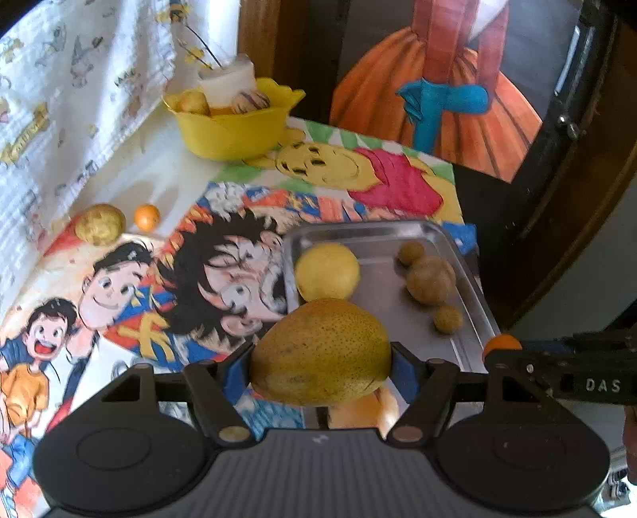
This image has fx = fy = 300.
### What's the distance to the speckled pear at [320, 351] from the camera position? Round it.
Around 0.12 m

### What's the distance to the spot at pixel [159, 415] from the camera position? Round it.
Around 0.06 m

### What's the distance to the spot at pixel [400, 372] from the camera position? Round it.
Around 0.12 m

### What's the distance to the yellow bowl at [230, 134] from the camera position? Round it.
Around 0.36 m

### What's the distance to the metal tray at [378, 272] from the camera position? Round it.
Around 0.32 m

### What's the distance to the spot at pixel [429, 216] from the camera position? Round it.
Around 0.41 m

